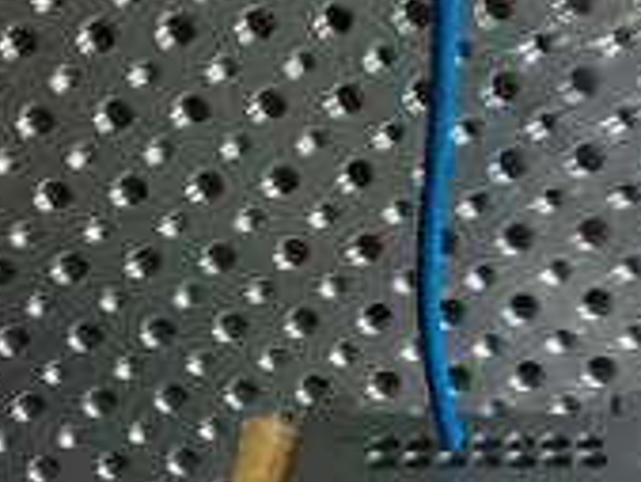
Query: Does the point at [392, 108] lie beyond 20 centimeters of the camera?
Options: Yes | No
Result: Yes
